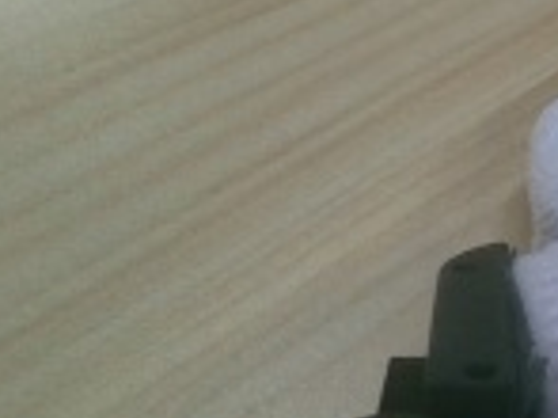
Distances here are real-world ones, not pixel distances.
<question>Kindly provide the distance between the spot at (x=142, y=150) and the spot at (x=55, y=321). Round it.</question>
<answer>1 inch</answer>
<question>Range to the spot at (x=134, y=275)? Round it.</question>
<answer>I'd estimate 5 inches.</answer>
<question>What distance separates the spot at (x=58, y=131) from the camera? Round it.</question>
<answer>Approximately 5 inches.</answer>
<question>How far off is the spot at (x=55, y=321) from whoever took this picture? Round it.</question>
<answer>About 4 inches.</answer>
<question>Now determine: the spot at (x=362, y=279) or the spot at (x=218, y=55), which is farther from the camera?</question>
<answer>It would be the spot at (x=218, y=55).</answer>
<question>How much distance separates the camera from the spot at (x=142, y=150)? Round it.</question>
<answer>It's roughly 5 inches from the lens.</answer>
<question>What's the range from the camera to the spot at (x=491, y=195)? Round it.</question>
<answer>The depth is 5 inches.</answer>
